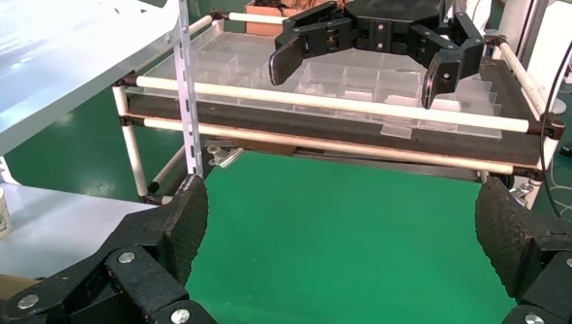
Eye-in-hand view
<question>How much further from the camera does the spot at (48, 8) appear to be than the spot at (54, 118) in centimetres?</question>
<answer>It's 19.4 cm deeper.</answer>
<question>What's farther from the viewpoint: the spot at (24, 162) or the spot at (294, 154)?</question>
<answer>I'd go with the spot at (24, 162).</answer>
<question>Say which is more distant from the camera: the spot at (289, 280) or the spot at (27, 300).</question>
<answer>The more distant is the spot at (289, 280).</answer>
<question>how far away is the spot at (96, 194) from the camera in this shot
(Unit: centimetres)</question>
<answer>Depth: 194.8 cm.</answer>
